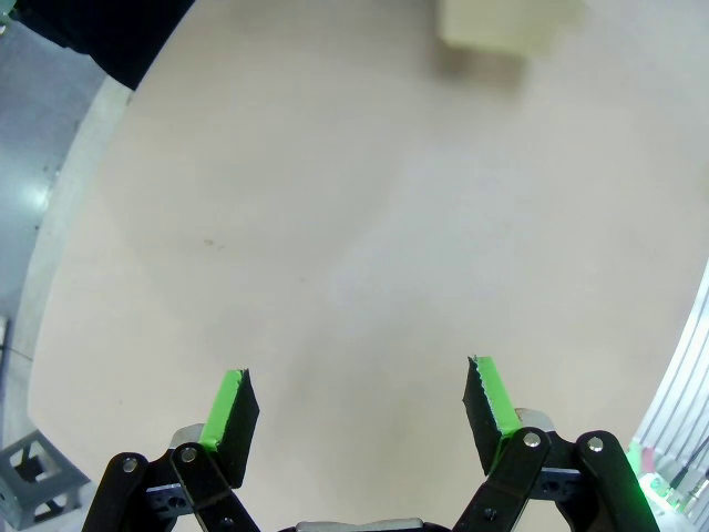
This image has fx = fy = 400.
Give me the range from the camera to point (208, 239). In mm, please. 345
Estimate the distance from the camera to point (141, 387). In mm, please. 351
Point (285, 476) is how far from the camera? In mm, please. 331
Let me know the depth of point (592, 212). In mm, please. 304
Need depth of point (343, 130) from the camera. In mm, please. 332
From the camera's point of view, is point (187, 396) more than 190 millimetres away? yes
Give me the range from the camera to point (627, 42). In mm, please. 299
Straight-line distance, point (285, 476) to point (627, 42)? In mm, please. 551
